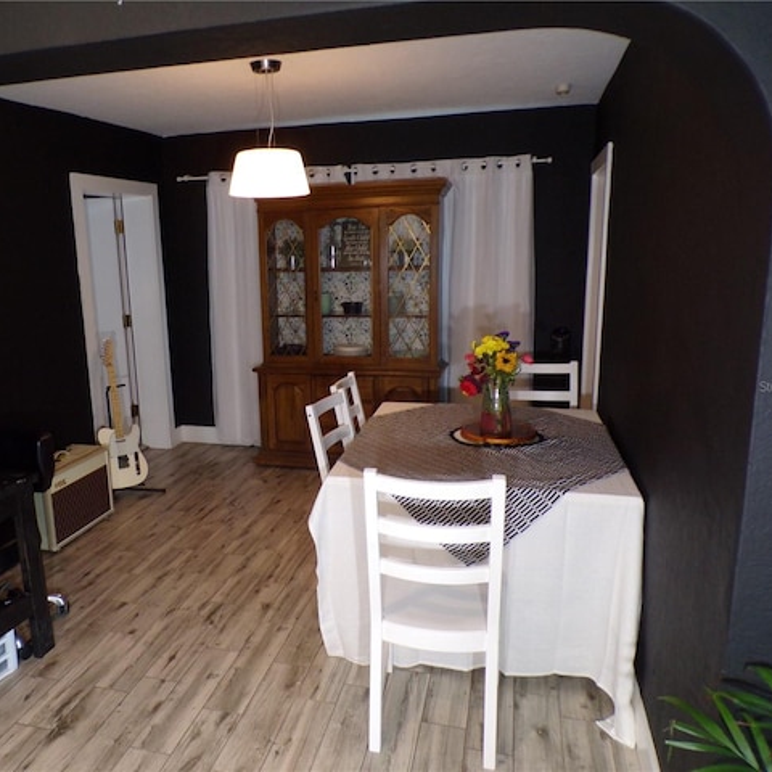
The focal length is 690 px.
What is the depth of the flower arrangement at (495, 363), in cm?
275.0
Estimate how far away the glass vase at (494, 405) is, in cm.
285.4
